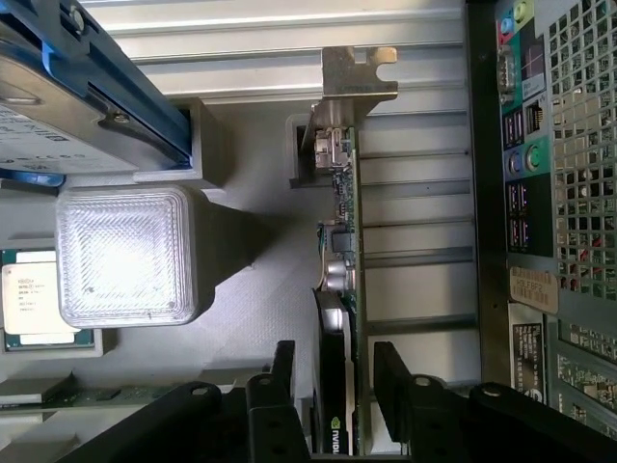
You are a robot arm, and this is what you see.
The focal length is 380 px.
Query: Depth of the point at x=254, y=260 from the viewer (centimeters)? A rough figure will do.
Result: 21 centimeters
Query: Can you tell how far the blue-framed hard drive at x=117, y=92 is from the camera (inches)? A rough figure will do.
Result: 4 inches
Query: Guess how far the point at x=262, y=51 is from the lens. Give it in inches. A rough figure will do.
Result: 9 inches
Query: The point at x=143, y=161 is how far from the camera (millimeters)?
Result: 174 millimeters
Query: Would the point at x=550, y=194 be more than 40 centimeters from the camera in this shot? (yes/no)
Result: no
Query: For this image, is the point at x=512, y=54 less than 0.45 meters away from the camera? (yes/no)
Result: yes
